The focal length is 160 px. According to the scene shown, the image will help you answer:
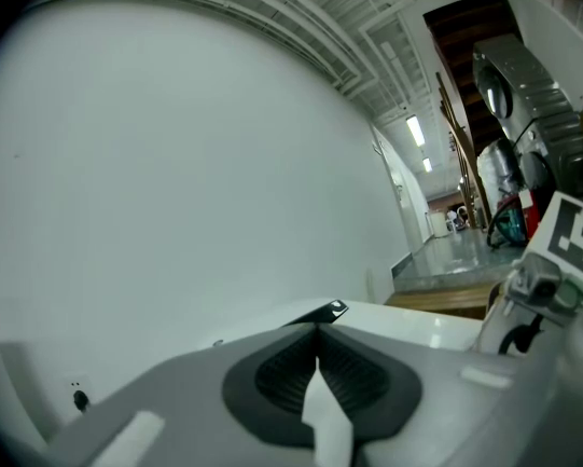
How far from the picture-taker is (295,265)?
564 mm

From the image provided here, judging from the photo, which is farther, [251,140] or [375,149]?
[375,149]

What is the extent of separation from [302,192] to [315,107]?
0.828 metres

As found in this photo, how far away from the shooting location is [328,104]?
1201 millimetres

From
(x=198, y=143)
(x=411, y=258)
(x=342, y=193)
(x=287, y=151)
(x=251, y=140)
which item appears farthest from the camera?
(x=411, y=258)

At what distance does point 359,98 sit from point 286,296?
270.0 centimetres

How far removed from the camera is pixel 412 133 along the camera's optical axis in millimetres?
2455

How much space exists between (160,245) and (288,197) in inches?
17.70

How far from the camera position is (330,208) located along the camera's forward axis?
0.788m

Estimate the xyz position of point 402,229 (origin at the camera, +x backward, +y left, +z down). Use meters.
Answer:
(-1.564, -1.227, -0.063)

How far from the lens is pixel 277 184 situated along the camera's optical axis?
61.5cm

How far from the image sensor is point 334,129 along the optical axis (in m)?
1.105

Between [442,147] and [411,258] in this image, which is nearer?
[411,258]

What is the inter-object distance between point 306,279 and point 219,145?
56.1cm

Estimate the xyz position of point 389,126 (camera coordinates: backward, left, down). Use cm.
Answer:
(-231.3, -167.6, -194.5)

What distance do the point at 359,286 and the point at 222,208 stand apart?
0.731m

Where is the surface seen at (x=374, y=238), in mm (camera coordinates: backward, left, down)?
(-1033, -571, 33)

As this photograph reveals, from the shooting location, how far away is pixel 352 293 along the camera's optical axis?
2.394 ft

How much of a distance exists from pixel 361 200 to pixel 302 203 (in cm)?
58.7

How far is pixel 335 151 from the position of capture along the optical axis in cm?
100.1

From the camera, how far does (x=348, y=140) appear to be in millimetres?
1216

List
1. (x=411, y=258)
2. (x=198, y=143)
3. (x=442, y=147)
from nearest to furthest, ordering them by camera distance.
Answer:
(x=198, y=143) → (x=411, y=258) → (x=442, y=147)

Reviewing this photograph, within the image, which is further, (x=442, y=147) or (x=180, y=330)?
(x=442, y=147)
